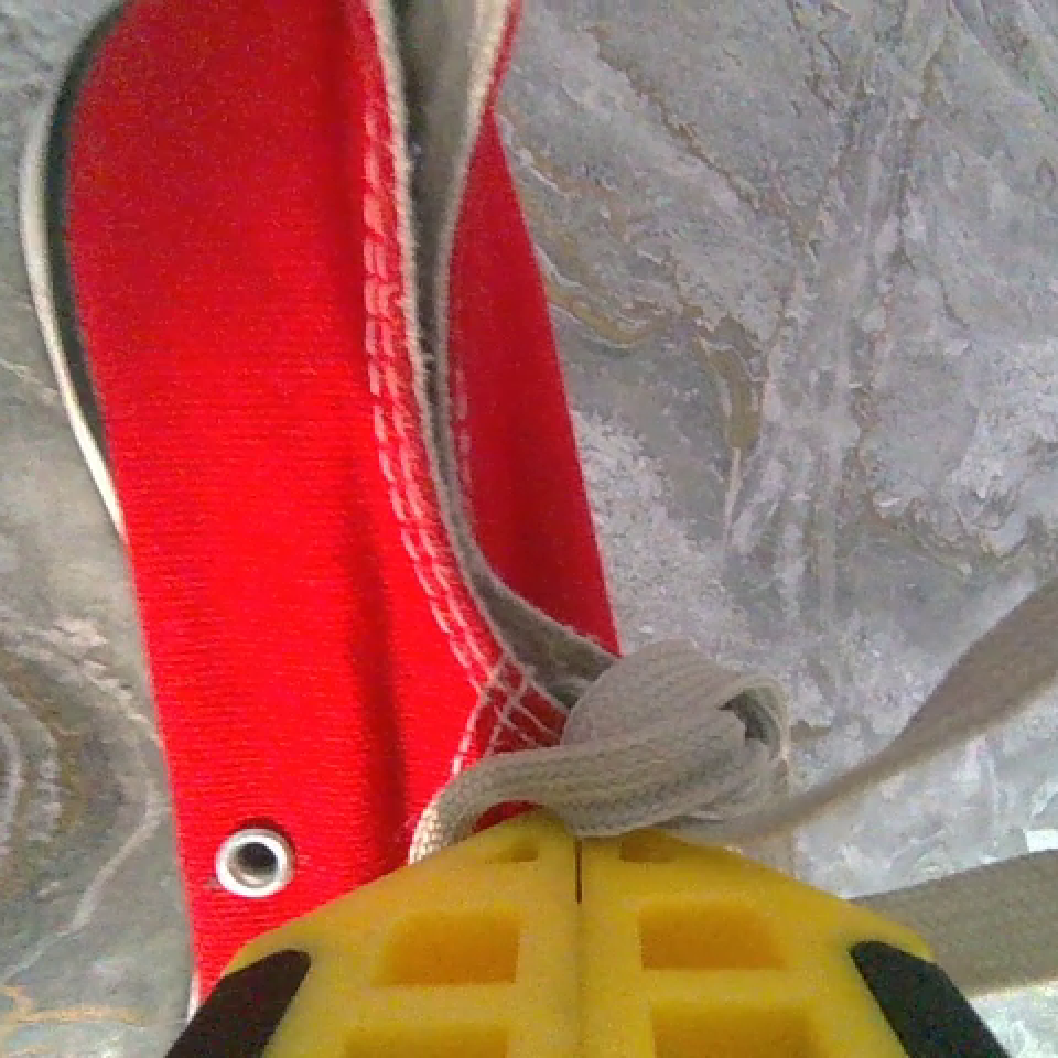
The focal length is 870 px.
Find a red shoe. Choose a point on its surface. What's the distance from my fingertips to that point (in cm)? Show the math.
Where the fingertips would meet: at (569, 855), depth ~ 9.3 cm
Red shoe: at (349, 501), depth ~ 8.5 cm
Ahead = object depth - fingertip depth = 8.5 - 9.3 = -0.8 cm
Right of the fingertips ~ -2.2 cm
Down from the fingertips ~ -3.8 cm
Distance = sqrt(ahead**2 + right**2 + down**2) = sqrt((-0.8)**2 + (-2.2)**2 + (-3.8)**2) = 4.5 cm
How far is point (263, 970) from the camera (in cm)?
6.1
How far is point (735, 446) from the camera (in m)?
0.200
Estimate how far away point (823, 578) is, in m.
0.221
